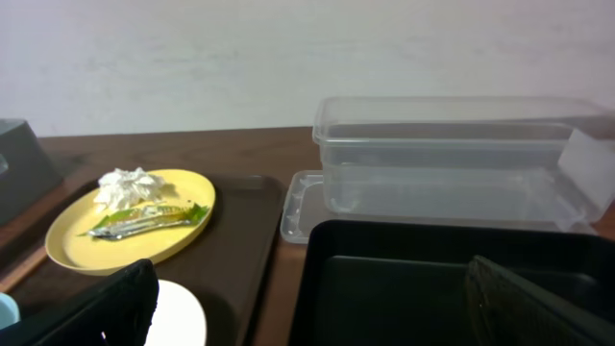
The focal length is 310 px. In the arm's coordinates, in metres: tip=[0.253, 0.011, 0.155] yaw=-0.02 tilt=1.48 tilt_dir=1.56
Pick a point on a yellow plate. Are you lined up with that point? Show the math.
Yellow plate: at (92, 256)
Going straight down, the gripper lands: below the picture
Error right in the picture ≈ -0.242 m
Error up in the picture ≈ 0.176 m
Picture right, in the arm's axes = (cos(yaw), sin(yaw)) = (cos(-0.02), sin(-0.02)) = (1.000, -0.020)
Picture up, in the arm's axes = (-sin(yaw), cos(yaw)) = (0.020, 1.000)
Move = error right · picture right + error up · picture up = -0.242 · (1.000, -0.020) + 0.176 · (0.020, 1.000) = (-0.238, 0.181) m
New position = tip + move = (0.253, 0.011) + (-0.238, 0.181) = (0.015, 0.192) m
Distance to move = √((-0.238)² + 0.181²) = 0.299 m
Lined up (within 0.02 m)? 0.299 ≥ 0.02, so no
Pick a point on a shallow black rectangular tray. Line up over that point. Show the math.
Shallow black rectangular tray: at (382, 296)
Going straight down, the gripper lands: below the picture
Error right in the picture ≈ 0.056 m
Error up in the picture ≈ 0.120 m
Picture right, in the arm's axes = (cos(yaw), sin(yaw)) = (cos(-0.02), sin(-0.02)) = (1.000, -0.020)
Picture up, in the arm's axes = (-sin(yaw), cos(yaw)) = (0.020, 1.000)
Move = error right · picture right + error up · picture up = 0.056 · (1.000, -0.020) + 0.120 · (0.020, 1.000) = (0.058, 0.119) m
New position = tip + move = (0.253, 0.011) + (0.058, 0.119) = (0.311, 0.130) m
Distance to move = √(0.058² + 0.119²) = 0.132 m
Lined up before moving (within 0.02 m)? 0.132 ≥ 0.02, so no
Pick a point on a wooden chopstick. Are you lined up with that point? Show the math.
Wooden chopstick: at (22, 270)
Going straight down, the gripper lands: below the picture
Error right in the picture ≈ -0.305 m
Error up in the picture ≈ 0.159 m
Picture right, in the arm's axes = (cos(yaw), sin(yaw)) = (cos(-0.02), sin(-0.02)) = (1.000, -0.020)
Picture up, in the arm's axes = (-sin(yaw), cos(yaw)) = (0.020, 1.000)
Move = error right · picture right + error up · picture up = -0.305 · (1.000, -0.020) + 0.159 · (0.020, 1.000) = (-0.302, 0.165) m
New position = tip + move = (0.253, 0.011) + (-0.302, 0.165) = (-0.049, 0.176) m
Distance to move = √((-0.302)² + 0.165²) = 0.344 m
Lined up (within 0.02 m)? 0.344 ≥ 0.02, so no
